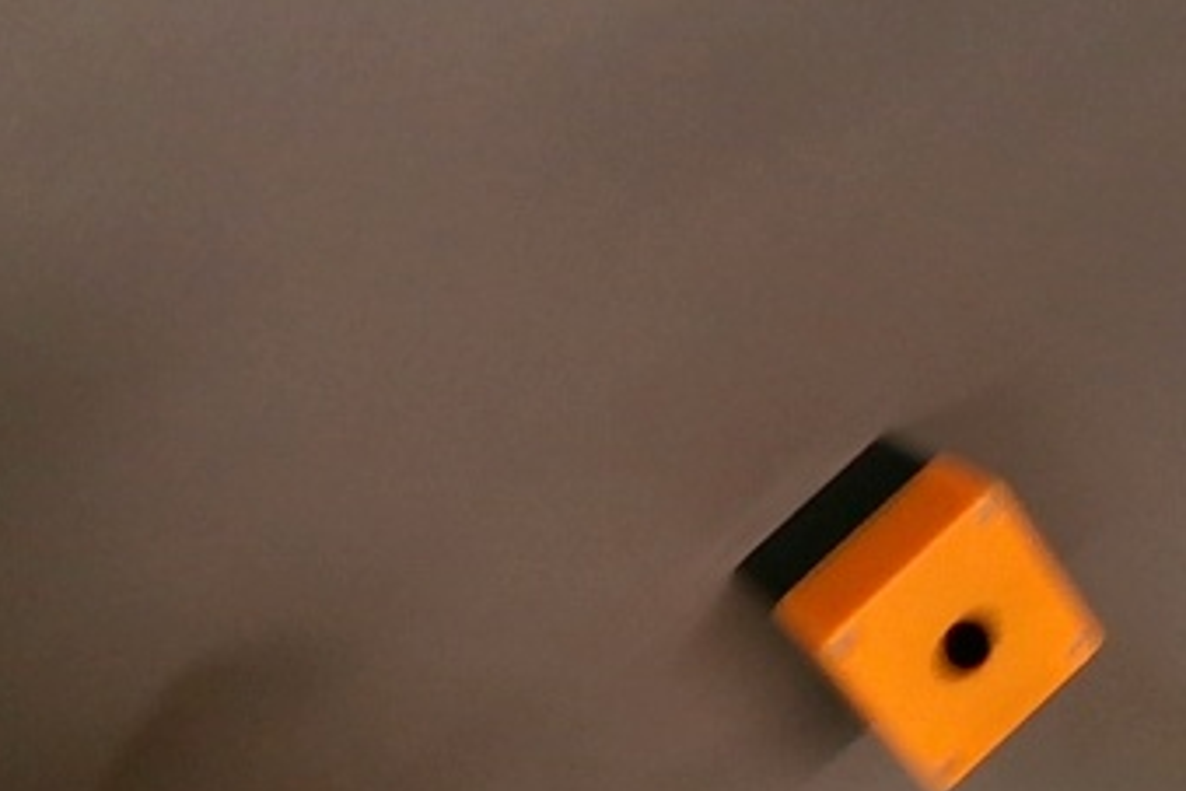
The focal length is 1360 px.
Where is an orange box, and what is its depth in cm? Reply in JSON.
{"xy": [914, 579], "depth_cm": 40.6}
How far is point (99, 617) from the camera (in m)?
0.39
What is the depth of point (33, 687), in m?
0.39
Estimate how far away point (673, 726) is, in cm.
46.7
